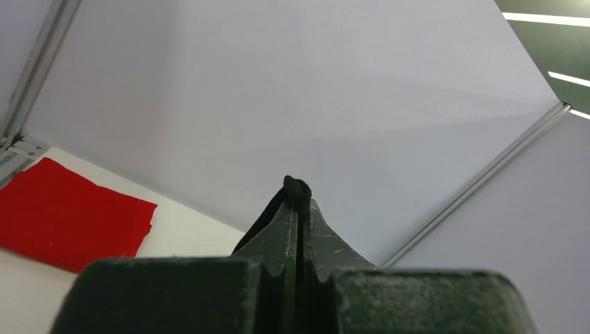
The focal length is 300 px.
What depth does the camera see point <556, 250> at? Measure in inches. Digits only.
32
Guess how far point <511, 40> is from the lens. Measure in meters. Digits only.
0.81
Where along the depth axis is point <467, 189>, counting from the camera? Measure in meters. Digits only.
1.05
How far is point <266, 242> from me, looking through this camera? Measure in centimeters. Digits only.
9
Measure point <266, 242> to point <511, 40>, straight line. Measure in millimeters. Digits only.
1001
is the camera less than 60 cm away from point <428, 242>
No.
